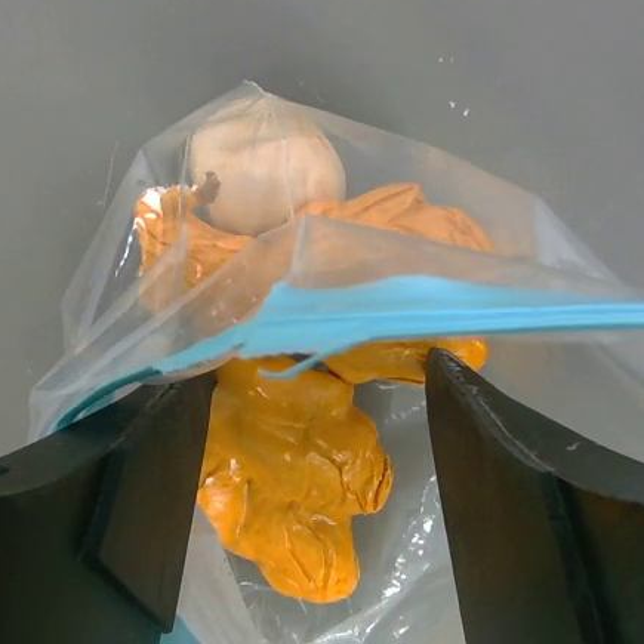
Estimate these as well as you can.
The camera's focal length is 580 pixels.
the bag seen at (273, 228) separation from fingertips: 37 millimetres
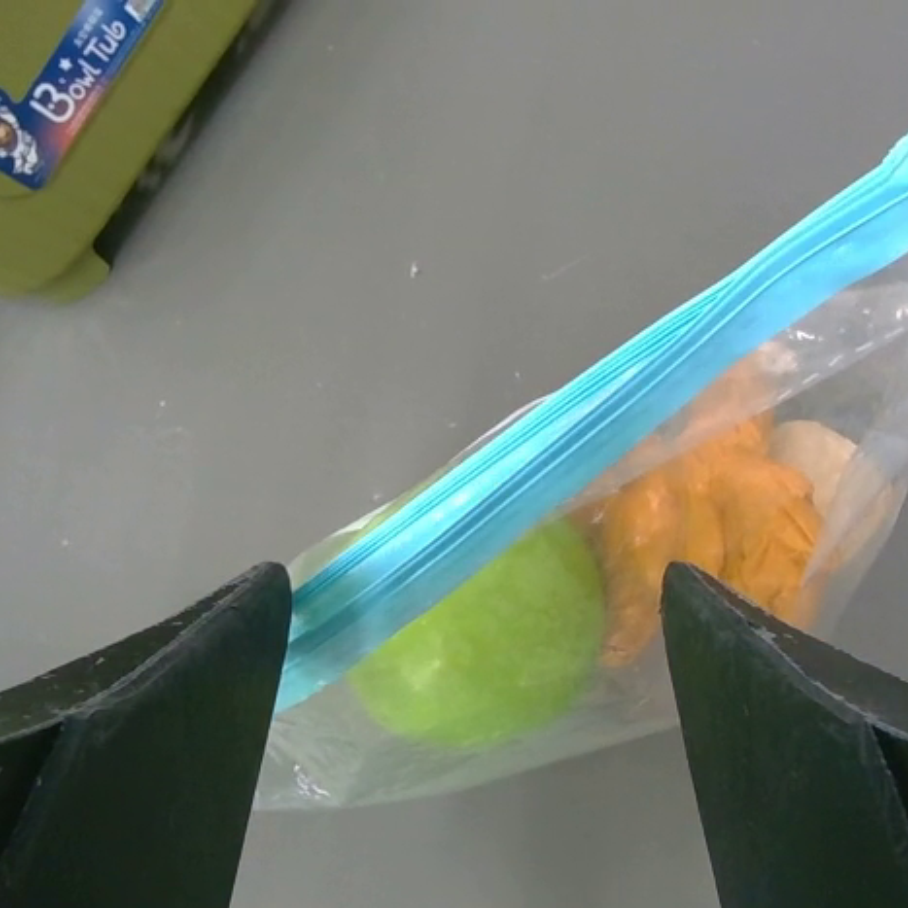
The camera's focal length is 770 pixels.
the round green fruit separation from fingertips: 69 millimetres
